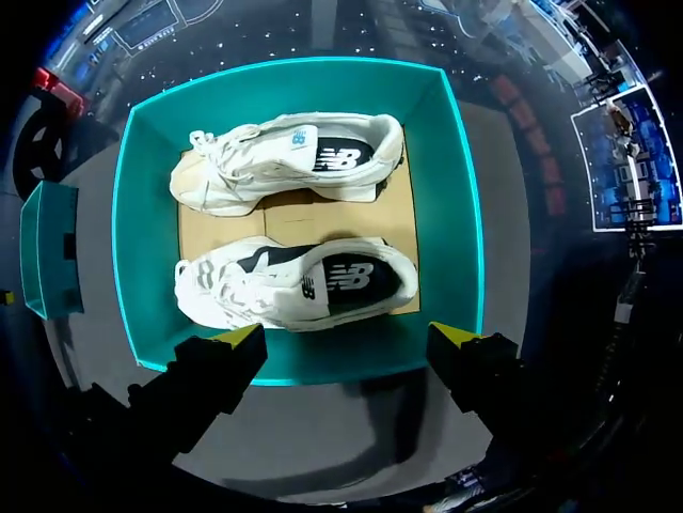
Give me the depth of pixel (x=387, y=285). Round it. 10 inches
Give me the depth of pixel (x=340, y=97). Round it. 9 inches
Give me the depth of pixel (x=273, y=203). Round it. 11 inches
Give me the depth of pixel (x=337, y=213). Round it. 12 inches
Give me the depth of pixel (x=408, y=348). Round it. 8 inches
